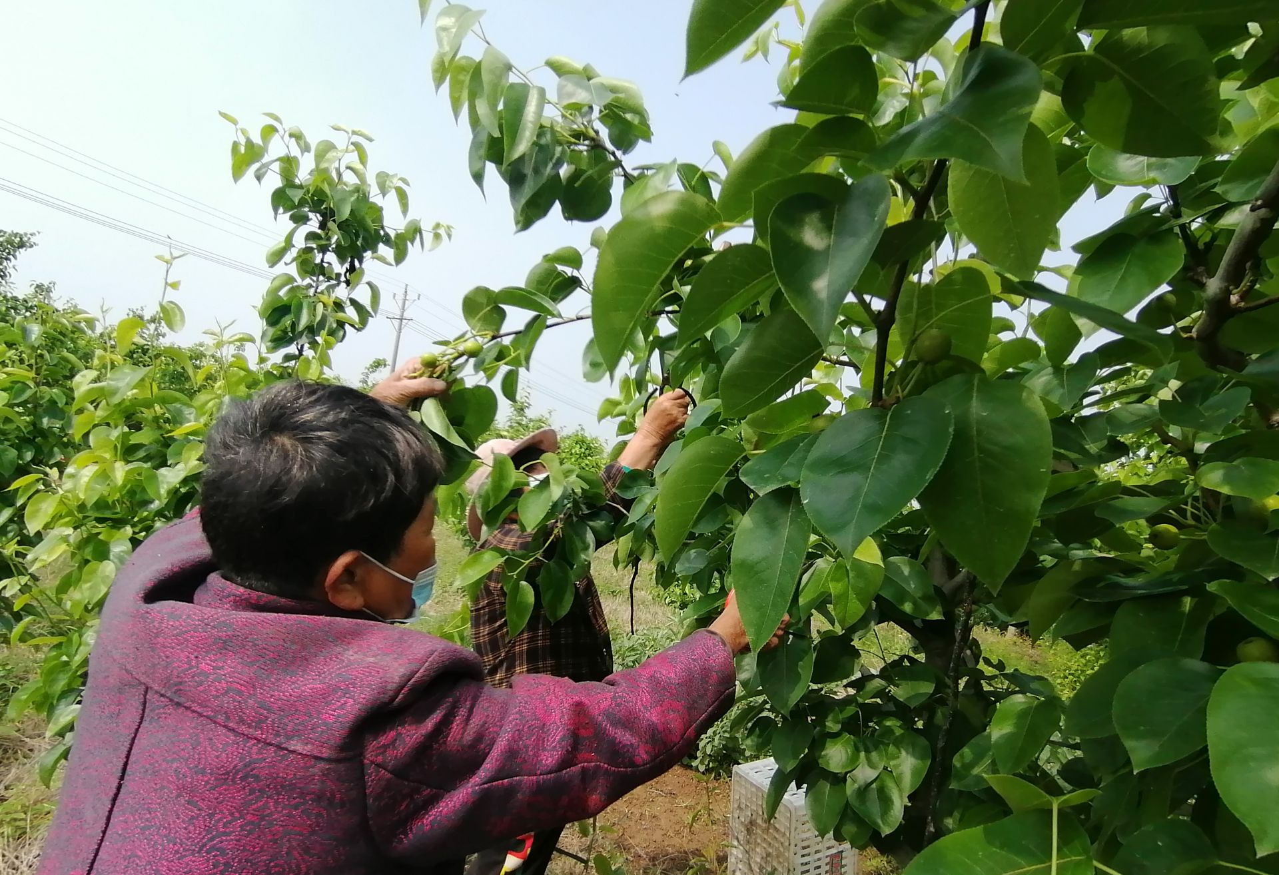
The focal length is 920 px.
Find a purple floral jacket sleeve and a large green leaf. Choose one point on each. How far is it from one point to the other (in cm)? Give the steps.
Purple floral jacket sleeve: at (536, 748), depth ≈ 90.2 cm
Large green leaf: at (989, 475), depth ≈ 57.9 cm
Offset across the image ≈ 42.5 cm
Depth offset = 90.2 − 57.9 = 32.3 cm
Total distance = √(offset across the image² + depth offset²) = √(42.5² + 32.3²) = 53.4 cm
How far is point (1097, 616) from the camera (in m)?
0.80
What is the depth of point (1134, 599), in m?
0.74
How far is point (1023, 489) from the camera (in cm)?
56.9
